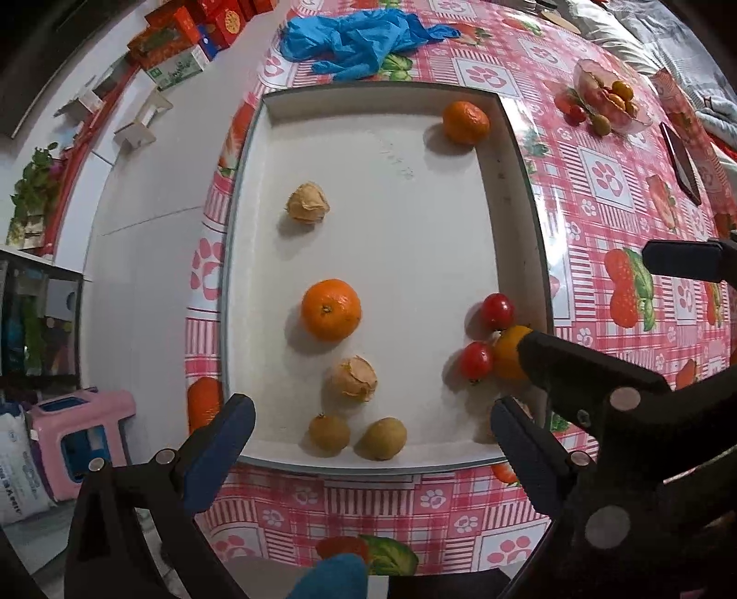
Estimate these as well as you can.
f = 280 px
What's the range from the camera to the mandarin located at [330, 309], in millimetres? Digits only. 161
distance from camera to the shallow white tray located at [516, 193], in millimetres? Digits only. 183
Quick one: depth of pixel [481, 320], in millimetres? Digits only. 189
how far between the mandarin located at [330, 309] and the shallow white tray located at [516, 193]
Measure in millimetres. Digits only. 163
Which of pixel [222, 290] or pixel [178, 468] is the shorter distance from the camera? pixel [178, 468]
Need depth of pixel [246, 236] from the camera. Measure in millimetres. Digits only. 189
